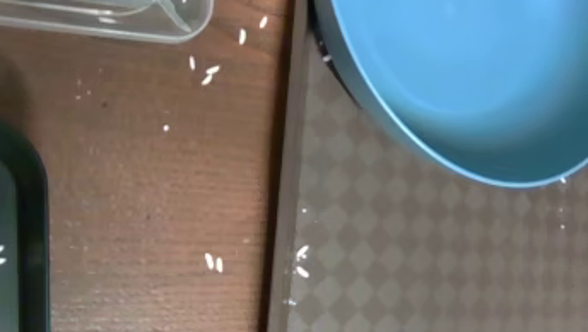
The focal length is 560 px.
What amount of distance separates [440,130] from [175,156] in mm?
140

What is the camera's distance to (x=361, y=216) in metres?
0.277

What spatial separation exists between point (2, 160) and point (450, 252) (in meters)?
0.217

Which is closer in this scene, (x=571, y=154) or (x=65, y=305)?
(x=65, y=305)

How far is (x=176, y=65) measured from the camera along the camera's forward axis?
24.7cm

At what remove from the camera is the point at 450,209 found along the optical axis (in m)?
0.300

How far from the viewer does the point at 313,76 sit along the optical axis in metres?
0.272

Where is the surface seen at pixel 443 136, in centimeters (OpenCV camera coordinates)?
(8.0, -1.6, 29.4)

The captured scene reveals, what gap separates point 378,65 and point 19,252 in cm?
18.3

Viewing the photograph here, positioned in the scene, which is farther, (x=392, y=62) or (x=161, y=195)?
(x=392, y=62)

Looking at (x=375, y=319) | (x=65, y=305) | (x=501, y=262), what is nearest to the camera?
(x=65, y=305)

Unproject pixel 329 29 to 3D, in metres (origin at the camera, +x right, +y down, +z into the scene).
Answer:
(0.016, -0.059, 0.247)

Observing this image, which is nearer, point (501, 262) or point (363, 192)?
point (363, 192)

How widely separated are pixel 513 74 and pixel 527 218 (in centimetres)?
8.5

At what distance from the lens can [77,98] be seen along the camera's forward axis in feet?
0.756

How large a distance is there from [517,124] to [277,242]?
158 millimetres

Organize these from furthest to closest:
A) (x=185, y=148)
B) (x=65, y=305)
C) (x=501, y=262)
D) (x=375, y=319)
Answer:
(x=501, y=262)
(x=375, y=319)
(x=185, y=148)
(x=65, y=305)

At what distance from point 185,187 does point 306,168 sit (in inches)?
2.29

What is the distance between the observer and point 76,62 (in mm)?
231

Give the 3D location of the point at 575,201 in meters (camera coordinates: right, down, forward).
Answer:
(0.179, 0.022, 0.340)

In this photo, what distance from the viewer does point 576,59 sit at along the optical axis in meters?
0.318

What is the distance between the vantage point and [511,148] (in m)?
0.302

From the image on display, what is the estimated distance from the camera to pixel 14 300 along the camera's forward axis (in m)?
0.212
